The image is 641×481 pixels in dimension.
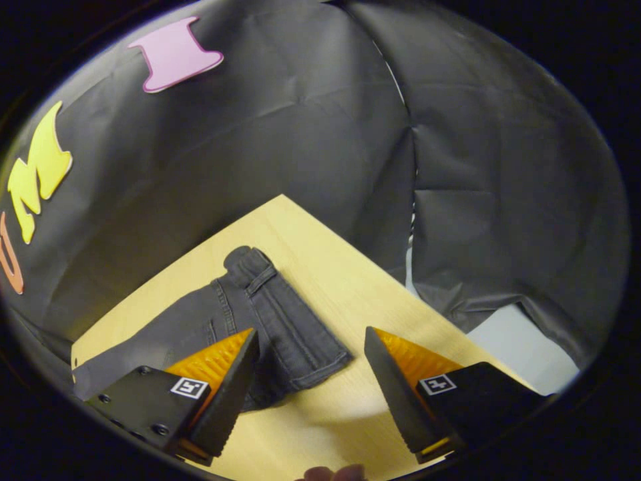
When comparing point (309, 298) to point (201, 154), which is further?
point (201, 154)

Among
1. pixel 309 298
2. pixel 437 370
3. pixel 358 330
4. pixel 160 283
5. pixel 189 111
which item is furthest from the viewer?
pixel 160 283

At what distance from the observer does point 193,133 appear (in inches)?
12.03

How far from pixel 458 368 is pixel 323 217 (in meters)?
0.471

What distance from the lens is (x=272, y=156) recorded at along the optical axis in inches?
15.87

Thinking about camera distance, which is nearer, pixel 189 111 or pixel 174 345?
pixel 174 345

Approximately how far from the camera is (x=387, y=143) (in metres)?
0.446

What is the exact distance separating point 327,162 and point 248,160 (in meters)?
0.171

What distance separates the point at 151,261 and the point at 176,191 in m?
0.201

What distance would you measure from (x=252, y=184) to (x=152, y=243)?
272mm

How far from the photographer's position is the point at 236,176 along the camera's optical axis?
394mm

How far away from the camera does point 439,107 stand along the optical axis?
14.34 inches

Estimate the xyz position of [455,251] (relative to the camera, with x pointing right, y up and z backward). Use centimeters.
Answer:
(48.6, -4.1, -66.5)

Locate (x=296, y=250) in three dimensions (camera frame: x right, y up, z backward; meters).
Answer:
(-0.033, -0.015, -0.293)

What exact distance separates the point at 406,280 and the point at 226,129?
829mm

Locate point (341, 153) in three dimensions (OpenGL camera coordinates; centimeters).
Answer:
(4.9, 21.9, -44.4)

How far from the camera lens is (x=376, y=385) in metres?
0.123

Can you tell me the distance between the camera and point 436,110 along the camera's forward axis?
0.375 m

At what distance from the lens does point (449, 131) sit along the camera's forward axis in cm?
40.0

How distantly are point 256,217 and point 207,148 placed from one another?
0.627 ft

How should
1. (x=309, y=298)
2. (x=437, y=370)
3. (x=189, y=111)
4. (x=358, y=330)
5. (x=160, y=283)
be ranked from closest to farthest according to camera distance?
(x=437, y=370) → (x=358, y=330) → (x=309, y=298) → (x=189, y=111) → (x=160, y=283)

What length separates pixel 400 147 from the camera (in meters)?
0.462
